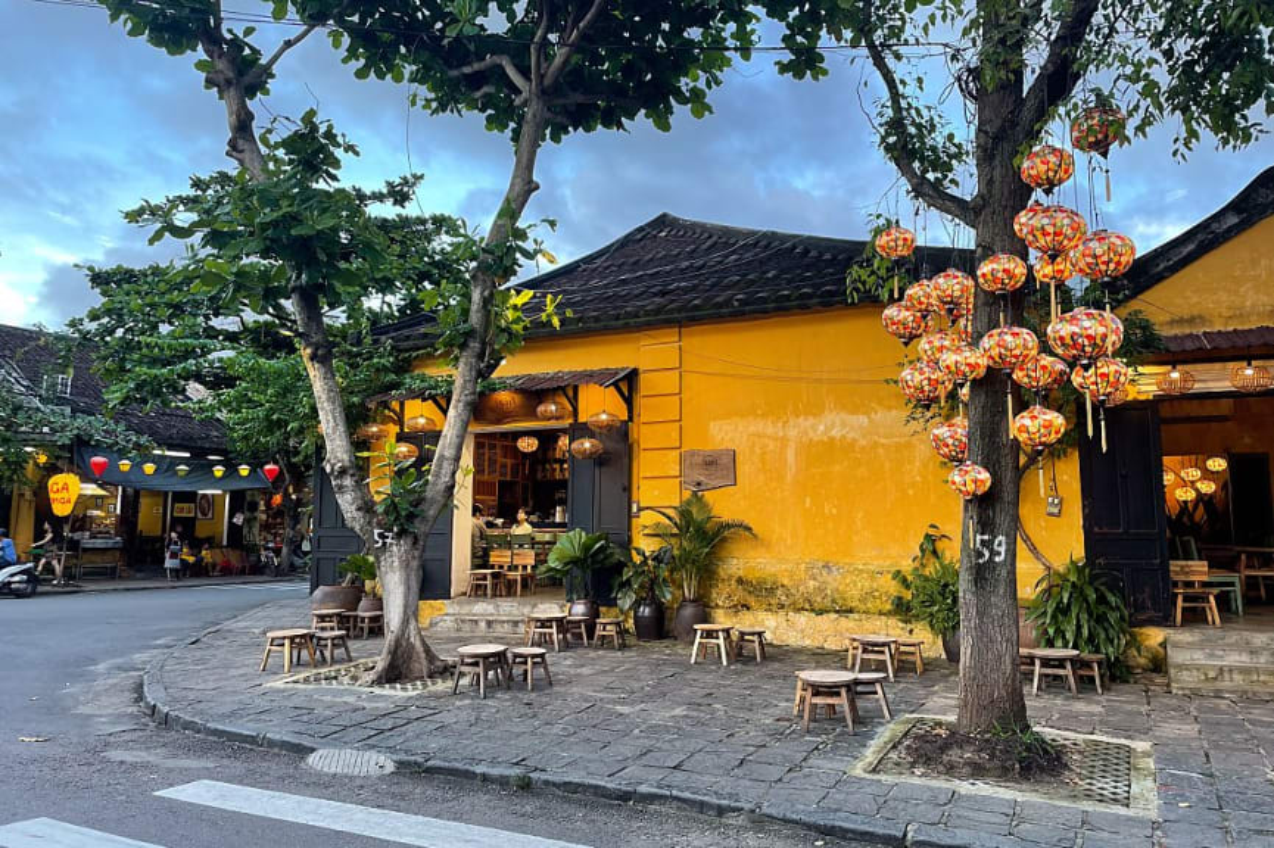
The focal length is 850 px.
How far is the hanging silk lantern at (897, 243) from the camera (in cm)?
694.9
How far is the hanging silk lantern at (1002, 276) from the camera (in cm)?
581.6
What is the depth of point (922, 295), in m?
6.637
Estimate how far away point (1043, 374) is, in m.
5.645
